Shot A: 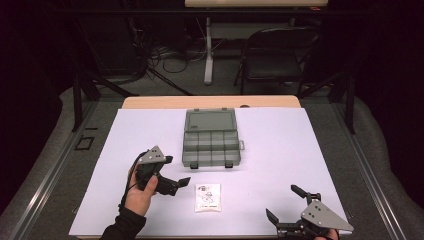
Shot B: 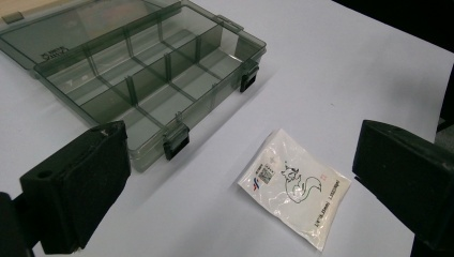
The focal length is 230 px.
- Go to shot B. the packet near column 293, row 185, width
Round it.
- Approximately 3 inches
